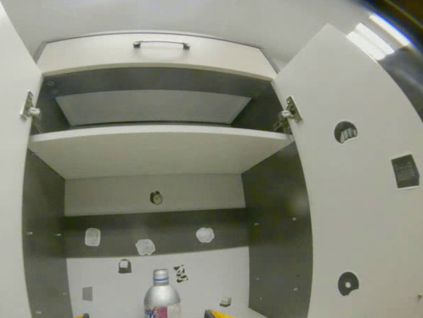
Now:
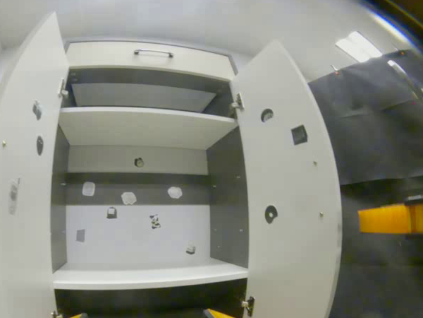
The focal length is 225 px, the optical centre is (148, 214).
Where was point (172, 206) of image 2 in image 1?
[202, 253]
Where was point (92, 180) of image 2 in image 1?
[97, 226]
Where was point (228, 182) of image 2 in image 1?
[276, 222]
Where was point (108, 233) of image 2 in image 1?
[122, 290]
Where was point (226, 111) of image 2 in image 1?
[272, 122]
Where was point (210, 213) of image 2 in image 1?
[250, 257]
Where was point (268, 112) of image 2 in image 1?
[348, 127]
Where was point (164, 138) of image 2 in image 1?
[187, 163]
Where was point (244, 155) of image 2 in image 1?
[306, 187]
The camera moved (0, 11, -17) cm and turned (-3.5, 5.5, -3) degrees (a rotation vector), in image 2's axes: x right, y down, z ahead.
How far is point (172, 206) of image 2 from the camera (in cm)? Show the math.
In image 1: (202, 253)
Lens distortion: too large to triangulate
Estimated depth ≈ 73.9 cm
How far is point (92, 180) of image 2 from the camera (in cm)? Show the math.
In image 1: (97, 226)
Lens distortion: too large to triangulate
Estimated depth ≈ 68.8 cm
